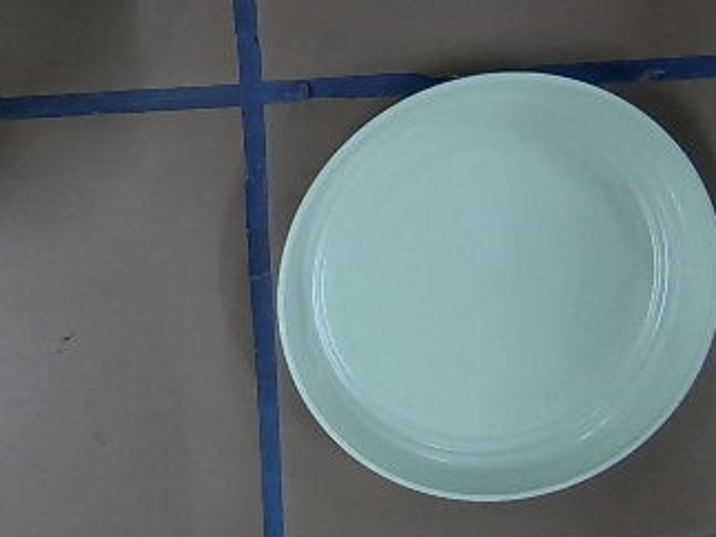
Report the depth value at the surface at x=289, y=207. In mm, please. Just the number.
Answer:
470
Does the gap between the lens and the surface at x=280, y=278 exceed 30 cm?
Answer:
Yes
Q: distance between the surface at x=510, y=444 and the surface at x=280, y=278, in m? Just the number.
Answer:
0.14
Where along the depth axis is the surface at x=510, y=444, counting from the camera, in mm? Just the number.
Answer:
501
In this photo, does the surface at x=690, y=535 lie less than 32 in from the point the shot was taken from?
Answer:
Yes
